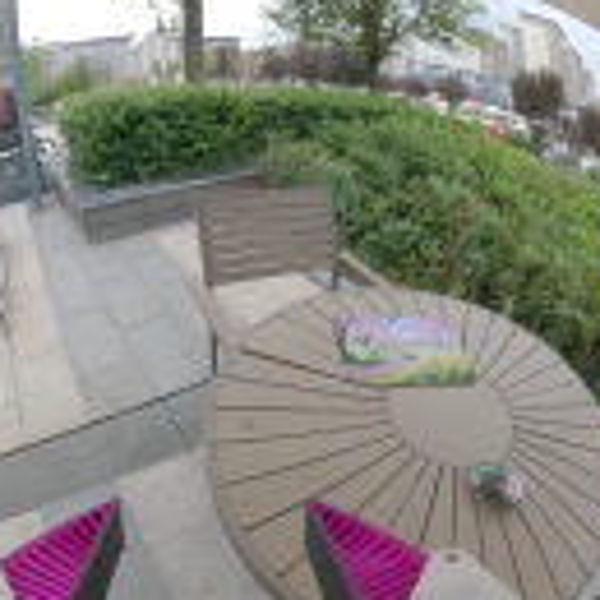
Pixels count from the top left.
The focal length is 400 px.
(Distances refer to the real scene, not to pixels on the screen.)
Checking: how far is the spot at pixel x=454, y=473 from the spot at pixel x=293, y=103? Roughly 163.6 in.
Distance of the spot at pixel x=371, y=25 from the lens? Roughly 212.4 in.
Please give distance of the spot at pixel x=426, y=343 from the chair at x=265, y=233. Roughly 29.1 in.
